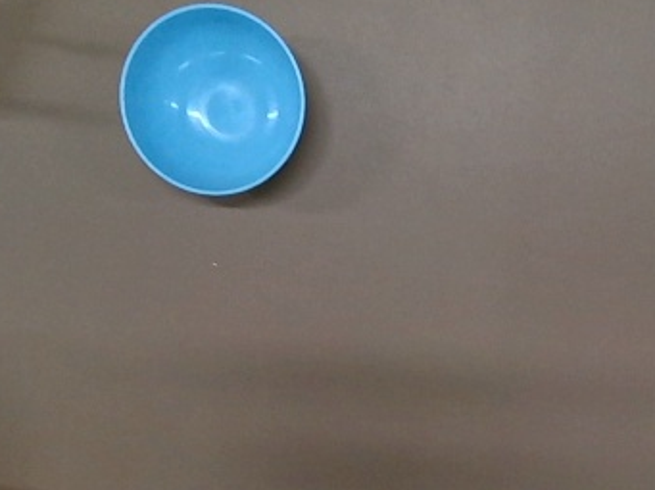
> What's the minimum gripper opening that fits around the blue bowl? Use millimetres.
133 millimetres.
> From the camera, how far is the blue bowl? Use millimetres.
571 millimetres.
